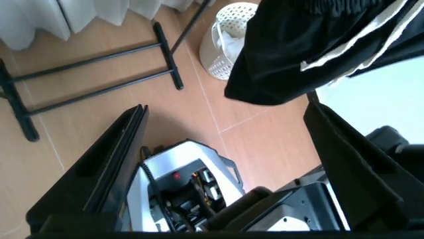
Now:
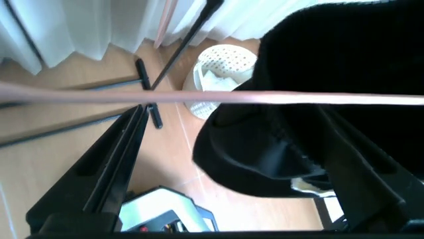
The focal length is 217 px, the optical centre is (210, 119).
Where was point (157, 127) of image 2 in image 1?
[178, 88]
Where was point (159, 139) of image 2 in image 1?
[181, 100]
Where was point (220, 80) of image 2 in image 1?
[235, 40]
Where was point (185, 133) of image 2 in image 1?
[204, 94]
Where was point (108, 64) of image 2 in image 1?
[128, 28]
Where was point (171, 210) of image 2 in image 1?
[199, 159]
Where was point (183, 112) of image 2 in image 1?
[202, 73]
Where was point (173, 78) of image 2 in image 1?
[189, 40]
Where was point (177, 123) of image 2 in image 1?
[196, 84]
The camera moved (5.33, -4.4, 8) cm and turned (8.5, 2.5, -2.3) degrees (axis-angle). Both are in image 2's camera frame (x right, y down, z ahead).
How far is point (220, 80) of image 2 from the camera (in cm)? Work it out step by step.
Same point in image 1: (235, 40)
Lens distortion: small
With the camera's turn undone = (235, 40) rotated by (-8.5, -2.5, 2.3) degrees = (227, 76)
Shift in x = 227 - 220 = 7 px, too small to triangulate
Depth by eye ~ 141.3 cm
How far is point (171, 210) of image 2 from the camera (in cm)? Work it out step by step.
Same point in image 1: (199, 159)
Lens distortion: small
With the camera's turn undone = (199, 159) rotated by (-8.5, -2.5, 2.3) degrees = (187, 193)
Shift in y = 193 - 210 = -17 px
Pixels from centre = 193 - 119 = 74 px
Depth = (focal length * move down - pixels from centre * move ahead) / shift = (217 * (-4.4) - 74 * 8) / (-17) = (-954.8 - 592) / (-17) = -1546.8 / (-17) = 91.0 cm
